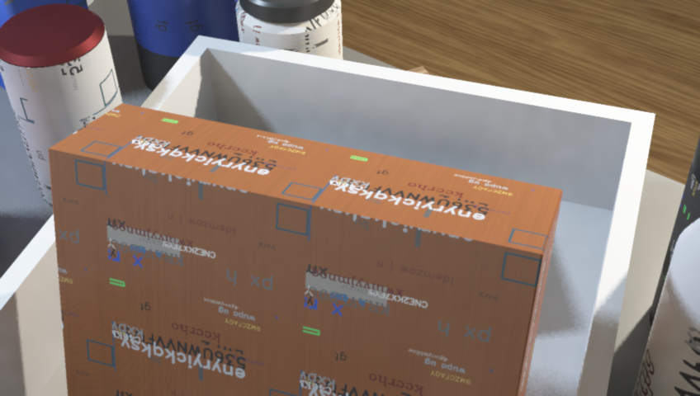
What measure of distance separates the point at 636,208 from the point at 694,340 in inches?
4.64

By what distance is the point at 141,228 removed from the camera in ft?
1.343

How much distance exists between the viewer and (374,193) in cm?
39.1

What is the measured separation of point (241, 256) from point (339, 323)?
4.9cm

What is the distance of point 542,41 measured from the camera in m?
2.187

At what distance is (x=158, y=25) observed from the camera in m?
0.678

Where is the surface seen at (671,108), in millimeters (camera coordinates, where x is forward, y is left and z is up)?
(1993, -666, 186)

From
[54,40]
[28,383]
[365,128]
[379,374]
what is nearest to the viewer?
[379,374]

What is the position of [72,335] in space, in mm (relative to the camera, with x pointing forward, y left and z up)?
(448, 130, -64)

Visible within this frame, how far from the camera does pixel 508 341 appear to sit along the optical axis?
1.229 feet

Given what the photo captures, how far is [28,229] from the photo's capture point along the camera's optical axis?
622 millimetres

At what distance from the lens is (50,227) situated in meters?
0.514

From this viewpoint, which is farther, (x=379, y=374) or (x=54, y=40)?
(x=54, y=40)

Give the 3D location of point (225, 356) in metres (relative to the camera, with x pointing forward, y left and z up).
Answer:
(0.424, 0.055, -0.070)

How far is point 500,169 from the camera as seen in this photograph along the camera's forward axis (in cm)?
62.4

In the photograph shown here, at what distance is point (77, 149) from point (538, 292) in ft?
0.660

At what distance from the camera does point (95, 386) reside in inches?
18.01

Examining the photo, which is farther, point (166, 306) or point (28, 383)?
point (28, 383)

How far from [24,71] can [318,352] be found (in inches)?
10.51

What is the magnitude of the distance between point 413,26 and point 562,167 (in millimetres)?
1684

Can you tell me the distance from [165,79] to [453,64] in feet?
5.156

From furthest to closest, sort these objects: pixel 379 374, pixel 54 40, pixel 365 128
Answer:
pixel 365 128 → pixel 54 40 → pixel 379 374
